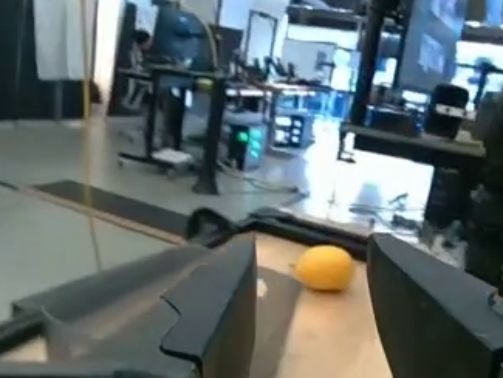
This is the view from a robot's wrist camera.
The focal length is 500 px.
1. the orange-yellow lemon at pixel 322,267 how wide
Roughly is fine.
roughly 75 mm
